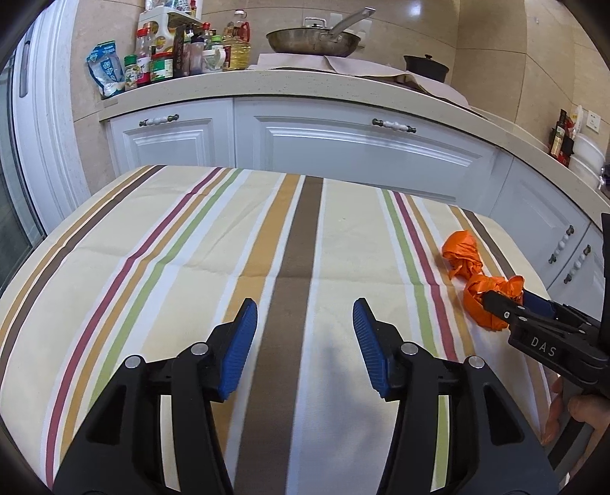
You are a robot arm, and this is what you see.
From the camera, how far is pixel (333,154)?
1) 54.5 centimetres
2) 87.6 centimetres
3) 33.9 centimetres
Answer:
1) 54.5 centimetres
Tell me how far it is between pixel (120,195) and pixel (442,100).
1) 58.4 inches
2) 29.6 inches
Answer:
2) 29.6 inches
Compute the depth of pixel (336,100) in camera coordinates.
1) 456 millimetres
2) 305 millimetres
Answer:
1) 456 millimetres
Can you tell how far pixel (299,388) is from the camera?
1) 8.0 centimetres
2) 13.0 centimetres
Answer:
2) 13.0 centimetres
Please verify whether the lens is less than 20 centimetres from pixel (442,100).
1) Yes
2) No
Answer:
2) No
